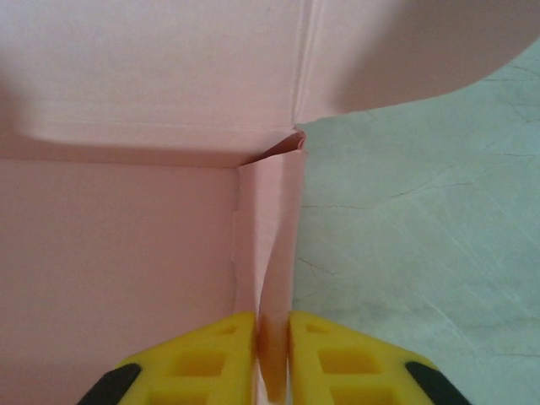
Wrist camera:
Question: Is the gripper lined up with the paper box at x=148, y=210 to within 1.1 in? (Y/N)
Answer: N

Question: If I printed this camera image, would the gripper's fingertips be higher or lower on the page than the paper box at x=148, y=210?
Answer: lower

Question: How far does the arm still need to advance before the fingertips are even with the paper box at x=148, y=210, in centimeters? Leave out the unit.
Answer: 4

